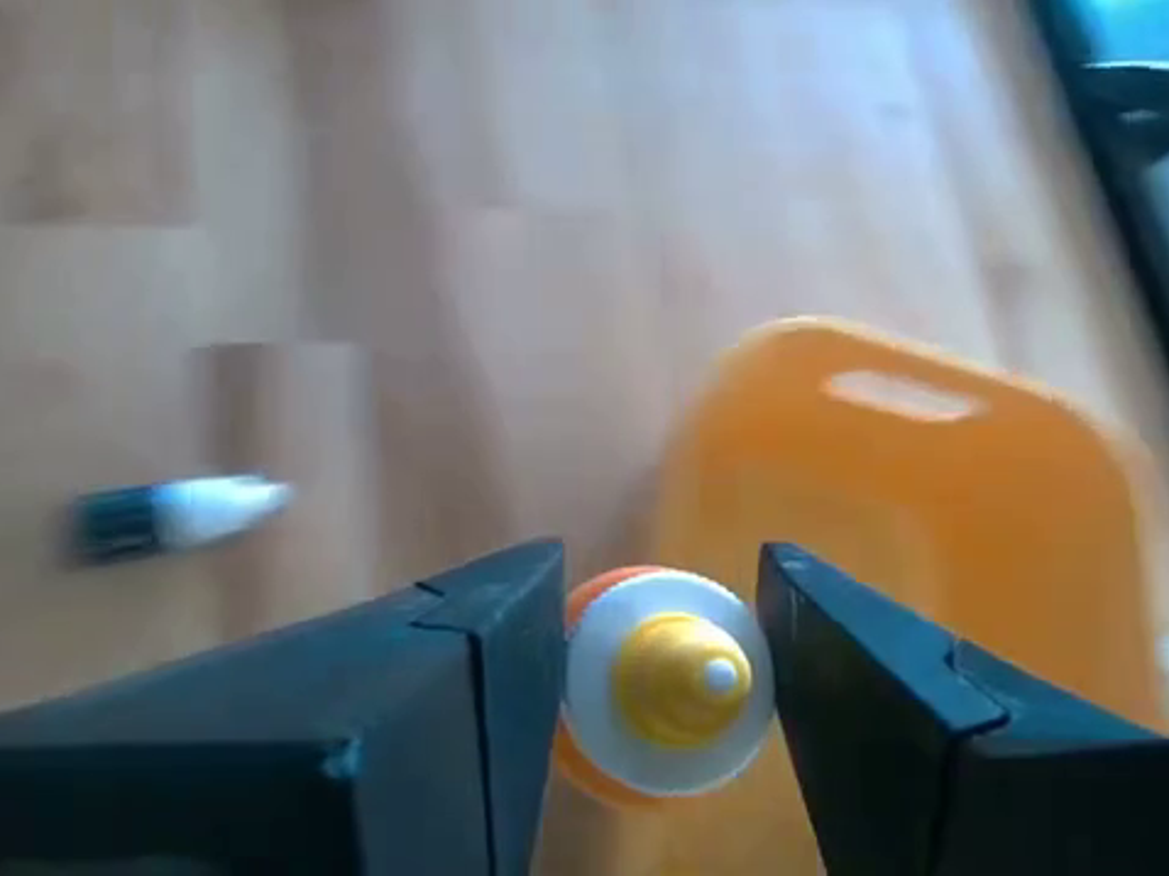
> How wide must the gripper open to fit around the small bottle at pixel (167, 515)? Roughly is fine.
Looks like 2 centimetres.
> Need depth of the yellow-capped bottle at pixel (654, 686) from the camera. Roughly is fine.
About 9 centimetres from the camera.
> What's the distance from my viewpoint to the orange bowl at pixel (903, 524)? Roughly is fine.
Approximately 29 centimetres.
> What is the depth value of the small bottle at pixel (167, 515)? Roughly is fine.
It's 20 centimetres away.
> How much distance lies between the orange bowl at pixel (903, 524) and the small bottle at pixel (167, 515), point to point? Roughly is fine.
approx 24 centimetres
